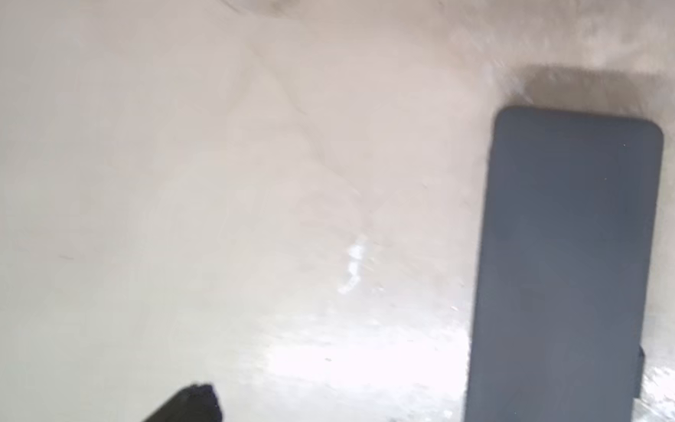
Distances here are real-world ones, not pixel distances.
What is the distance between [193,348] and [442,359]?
5.30 inches

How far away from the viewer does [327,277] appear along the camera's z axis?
10.77 inches

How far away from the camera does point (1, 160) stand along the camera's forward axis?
1.120ft

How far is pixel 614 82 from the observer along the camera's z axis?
0.666 ft

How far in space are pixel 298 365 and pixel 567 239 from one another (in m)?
0.151

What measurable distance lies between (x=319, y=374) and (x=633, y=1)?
0.743ft

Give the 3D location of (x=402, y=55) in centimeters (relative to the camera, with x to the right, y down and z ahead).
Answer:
(3.1, -6.9, 23.9)

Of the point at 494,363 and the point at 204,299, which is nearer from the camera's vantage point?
the point at 494,363

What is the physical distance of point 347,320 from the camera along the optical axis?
0.273 metres

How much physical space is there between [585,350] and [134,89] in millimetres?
255

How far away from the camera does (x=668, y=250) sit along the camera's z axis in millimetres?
206

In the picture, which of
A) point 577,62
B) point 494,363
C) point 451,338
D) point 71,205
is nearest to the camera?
point 577,62

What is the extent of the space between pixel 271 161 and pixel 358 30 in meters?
0.076

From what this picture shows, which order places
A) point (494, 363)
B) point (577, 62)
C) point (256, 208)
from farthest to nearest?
1. point (256, 208)
2. point (494, 363)
3. point (577, 62)

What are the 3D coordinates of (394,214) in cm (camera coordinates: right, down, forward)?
(2.9, 0.1, 25.4)

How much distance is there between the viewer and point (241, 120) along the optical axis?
0.914 feet

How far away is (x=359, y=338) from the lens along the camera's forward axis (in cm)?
27.2

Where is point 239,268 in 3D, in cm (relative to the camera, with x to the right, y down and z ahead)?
(-4.6, 2.5, 29.2)

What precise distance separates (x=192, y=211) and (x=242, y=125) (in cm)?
5.1

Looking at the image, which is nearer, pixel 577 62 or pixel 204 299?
pixel 577 62

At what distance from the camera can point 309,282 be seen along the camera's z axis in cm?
27.8

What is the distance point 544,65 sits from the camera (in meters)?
0.214

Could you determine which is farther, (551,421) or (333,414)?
(333,414)
